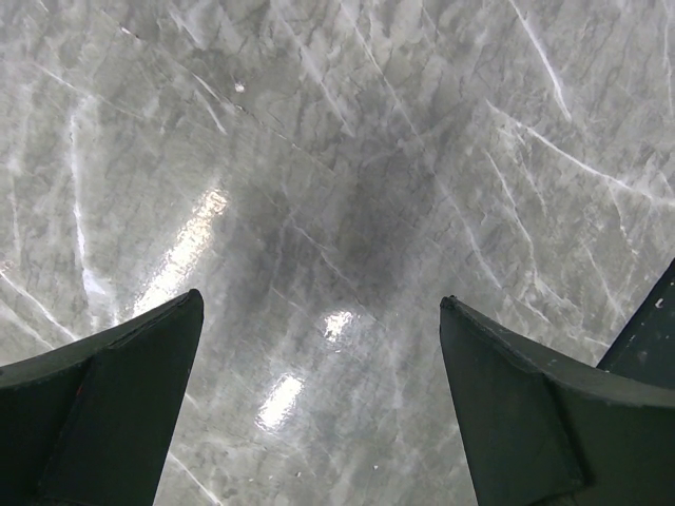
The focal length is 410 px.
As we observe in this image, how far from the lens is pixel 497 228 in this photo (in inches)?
8.88

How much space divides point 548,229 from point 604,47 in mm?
100

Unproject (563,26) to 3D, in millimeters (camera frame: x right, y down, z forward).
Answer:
(120, -120, 214)

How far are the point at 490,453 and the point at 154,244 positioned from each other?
17.5 centimetres

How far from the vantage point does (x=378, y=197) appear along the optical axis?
0.706ft

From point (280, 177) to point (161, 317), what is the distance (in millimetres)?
110

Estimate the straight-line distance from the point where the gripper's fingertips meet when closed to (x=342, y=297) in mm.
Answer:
72

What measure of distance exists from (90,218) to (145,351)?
0.415 ft

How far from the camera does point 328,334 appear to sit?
22.3cm

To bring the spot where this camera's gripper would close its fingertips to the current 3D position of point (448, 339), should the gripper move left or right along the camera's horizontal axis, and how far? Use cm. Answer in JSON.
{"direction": "right", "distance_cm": 4.3}

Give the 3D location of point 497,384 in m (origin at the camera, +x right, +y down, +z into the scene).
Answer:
(0.038, 0.030, 0.095)

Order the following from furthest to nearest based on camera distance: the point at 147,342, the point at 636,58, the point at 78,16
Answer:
the point at 636,58 → the point at 78,16 → the point at 147,342

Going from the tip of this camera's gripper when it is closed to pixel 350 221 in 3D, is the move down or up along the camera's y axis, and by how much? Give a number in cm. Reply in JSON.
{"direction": "up", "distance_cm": 3.5}

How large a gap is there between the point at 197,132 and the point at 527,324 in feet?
0.678

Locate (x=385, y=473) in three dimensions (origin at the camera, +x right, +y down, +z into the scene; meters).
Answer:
(0.029, 0.127, 0.239)

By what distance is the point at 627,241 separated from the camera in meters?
0.236

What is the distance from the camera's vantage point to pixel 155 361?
0.365 ft

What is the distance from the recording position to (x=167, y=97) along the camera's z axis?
19.7 centimetres

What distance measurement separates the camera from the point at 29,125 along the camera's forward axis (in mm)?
192

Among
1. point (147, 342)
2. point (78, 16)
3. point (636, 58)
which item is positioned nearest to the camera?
point (147, 342)

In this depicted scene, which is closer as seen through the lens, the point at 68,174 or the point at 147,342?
the point at 147,342

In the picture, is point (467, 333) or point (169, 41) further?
point (169, 41)

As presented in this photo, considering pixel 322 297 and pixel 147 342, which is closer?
pixel 147 342

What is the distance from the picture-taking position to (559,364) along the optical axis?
8.6cm

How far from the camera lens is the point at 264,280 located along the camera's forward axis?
21.4 centimetres

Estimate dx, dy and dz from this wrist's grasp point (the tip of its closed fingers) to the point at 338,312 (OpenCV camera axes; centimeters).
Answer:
(0.7, 1.3, 7.2)

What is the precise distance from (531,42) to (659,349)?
19.5 cm
